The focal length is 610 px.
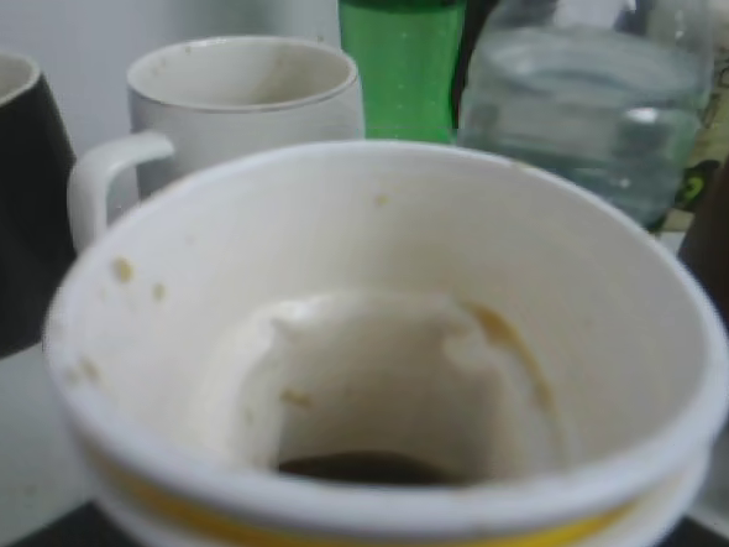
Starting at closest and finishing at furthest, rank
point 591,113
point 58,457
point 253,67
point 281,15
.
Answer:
point 591,113, point 58,457, point 253,67, point 281,15

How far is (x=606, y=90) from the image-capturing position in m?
0.141

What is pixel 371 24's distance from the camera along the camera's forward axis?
0.868 feet

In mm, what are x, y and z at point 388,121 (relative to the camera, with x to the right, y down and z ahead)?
(12, -73, 288)

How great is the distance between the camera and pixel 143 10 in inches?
12.38

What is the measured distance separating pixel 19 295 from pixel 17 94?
2.59 inches

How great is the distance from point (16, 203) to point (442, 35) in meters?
0.184

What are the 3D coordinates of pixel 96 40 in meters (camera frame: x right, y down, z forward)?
(-0.137, -0.120, 0.308)

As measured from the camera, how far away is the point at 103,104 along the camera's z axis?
0.326 metres

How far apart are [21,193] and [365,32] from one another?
156mm

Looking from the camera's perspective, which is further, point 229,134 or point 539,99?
point 229,134

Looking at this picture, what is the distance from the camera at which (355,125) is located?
0.692 ft

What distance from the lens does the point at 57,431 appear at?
188mm

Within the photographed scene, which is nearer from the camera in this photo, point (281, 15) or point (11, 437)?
point (11, 437)

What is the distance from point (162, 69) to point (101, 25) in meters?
0.111

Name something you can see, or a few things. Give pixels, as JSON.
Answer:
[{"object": "little dark liquid", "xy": [361, 469]}, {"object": "cup", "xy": [383, 328]}]

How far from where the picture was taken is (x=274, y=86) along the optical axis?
247 mm

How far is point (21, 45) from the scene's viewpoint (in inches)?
11.41
